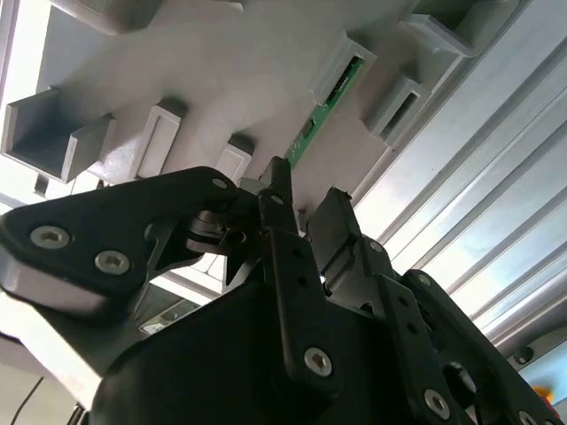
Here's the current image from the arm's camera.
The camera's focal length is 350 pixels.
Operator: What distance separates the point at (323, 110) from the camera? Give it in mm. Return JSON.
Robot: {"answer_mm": 197}
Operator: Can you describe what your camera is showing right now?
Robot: My black gripper is above a grey surface with several raised slots and holders, one with a thin green board in it, next to a ridged silver metal area.
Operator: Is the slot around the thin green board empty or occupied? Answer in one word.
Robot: Occupied
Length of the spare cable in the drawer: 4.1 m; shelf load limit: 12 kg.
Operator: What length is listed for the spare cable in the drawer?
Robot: 4.1 m
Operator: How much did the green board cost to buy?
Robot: I can't tell its price from the picture.
